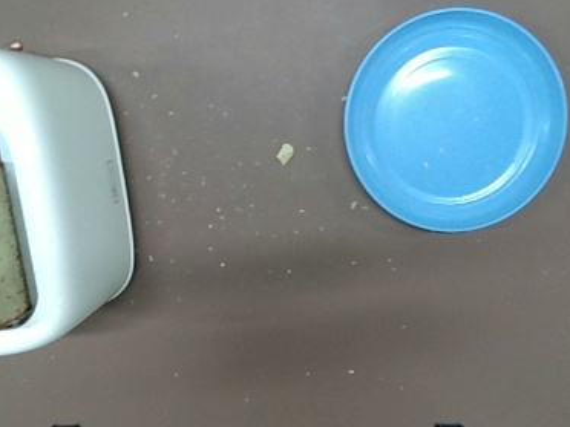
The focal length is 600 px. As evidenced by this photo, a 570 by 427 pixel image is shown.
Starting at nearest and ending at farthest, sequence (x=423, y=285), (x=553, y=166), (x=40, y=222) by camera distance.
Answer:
1. (x=40, y=222)
2. (x=553, y=166)
3. (x=423, y=285)

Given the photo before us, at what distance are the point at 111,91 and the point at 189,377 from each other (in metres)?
0.291

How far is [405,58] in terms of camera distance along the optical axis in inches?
20.92

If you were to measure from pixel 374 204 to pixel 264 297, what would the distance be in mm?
141

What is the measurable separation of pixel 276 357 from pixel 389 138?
0.793ft

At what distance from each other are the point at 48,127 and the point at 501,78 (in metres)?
0.384

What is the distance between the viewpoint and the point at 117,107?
0.561m

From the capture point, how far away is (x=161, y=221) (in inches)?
22.69

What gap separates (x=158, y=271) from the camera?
58.4 centimetres

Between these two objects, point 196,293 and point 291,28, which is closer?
point 291,28

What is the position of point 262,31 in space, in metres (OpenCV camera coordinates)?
(-0.020, -0.167, 0.545)

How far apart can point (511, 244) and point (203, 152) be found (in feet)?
1.007

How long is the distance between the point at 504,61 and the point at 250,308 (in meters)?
0.331

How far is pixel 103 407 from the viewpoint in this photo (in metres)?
0.610

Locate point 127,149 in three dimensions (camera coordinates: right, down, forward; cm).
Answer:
(-14.9, -6.1, 56.7)

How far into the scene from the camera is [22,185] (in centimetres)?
41.1

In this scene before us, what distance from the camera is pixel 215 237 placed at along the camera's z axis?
1.891 ft

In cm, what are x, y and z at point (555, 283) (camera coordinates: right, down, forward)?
(26.2, 6.8, 56.7)

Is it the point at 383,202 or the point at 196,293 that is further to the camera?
the point at 196,293

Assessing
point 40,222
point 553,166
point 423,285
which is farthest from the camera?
point 423,285

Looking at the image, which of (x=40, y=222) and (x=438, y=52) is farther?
(x=438, y=52)

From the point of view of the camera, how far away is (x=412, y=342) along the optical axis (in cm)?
58.3

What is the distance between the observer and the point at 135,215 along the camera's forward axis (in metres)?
0.577
